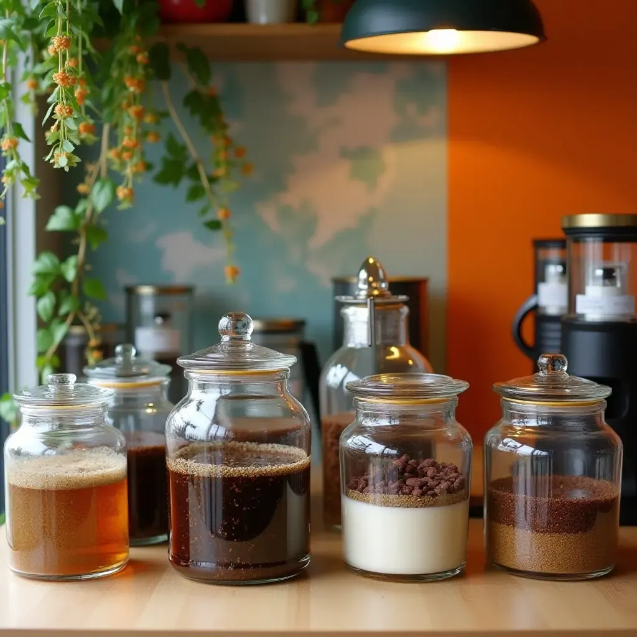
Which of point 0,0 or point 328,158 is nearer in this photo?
point 0,0

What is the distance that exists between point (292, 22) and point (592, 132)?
660mm

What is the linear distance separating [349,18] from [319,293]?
729 millimetres

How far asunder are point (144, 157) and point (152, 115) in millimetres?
127

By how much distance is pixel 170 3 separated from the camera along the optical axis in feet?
5.54

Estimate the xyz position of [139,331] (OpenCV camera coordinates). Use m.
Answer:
(-0.34, 0.02, 1.80)

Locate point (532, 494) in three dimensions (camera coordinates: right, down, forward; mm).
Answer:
(244, 200, 1066)

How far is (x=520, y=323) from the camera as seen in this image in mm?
1674

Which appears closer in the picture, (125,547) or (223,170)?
(125,547)

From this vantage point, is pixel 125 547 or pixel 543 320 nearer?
pixel 125 547

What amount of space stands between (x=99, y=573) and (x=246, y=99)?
1.13 m

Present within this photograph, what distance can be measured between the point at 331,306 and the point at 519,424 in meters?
0.88

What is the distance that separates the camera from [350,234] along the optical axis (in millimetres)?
1940

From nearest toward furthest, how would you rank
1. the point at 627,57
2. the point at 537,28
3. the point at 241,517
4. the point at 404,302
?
the point at 241,517 < the point at 537,28 < the point at 404,302 < the point at 627,57

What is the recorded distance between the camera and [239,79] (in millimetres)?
1920

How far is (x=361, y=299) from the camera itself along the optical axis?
4.26ft

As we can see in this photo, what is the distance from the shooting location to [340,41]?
4.47 feet

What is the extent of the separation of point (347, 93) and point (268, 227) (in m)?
0.32

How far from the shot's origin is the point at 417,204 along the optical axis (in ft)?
6.36

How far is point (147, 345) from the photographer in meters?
1.79

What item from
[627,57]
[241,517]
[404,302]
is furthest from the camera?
[627,57]

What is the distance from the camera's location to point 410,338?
1752mm

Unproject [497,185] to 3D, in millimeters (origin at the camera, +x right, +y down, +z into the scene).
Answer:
(369, -275, 1926)
